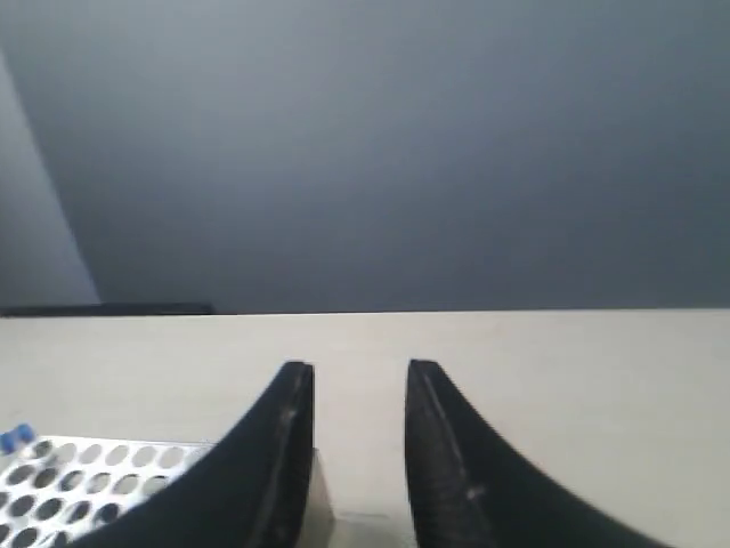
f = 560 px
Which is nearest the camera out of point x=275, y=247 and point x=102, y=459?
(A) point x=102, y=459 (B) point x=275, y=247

(A)

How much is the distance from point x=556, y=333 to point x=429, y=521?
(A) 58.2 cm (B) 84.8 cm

(A)

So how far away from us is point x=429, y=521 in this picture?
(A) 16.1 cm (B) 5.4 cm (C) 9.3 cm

(C)

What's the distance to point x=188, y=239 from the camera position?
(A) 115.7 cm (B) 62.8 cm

(A)

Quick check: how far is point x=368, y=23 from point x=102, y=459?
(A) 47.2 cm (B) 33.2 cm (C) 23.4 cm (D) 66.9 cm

(D)

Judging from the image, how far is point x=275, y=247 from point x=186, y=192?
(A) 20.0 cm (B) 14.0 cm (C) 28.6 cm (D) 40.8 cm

(A)

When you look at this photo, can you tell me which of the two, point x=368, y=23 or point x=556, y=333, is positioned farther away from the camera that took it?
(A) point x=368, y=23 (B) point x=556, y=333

(A)

